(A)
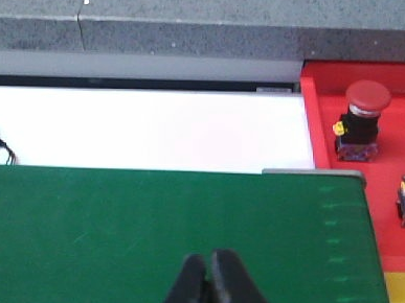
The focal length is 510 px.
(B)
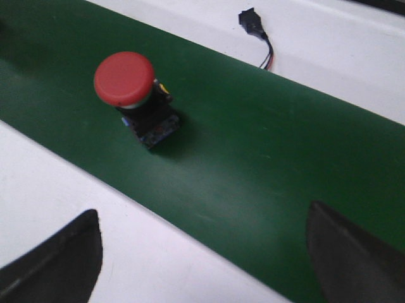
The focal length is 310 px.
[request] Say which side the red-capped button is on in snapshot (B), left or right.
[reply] left
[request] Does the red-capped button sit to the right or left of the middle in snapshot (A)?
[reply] right
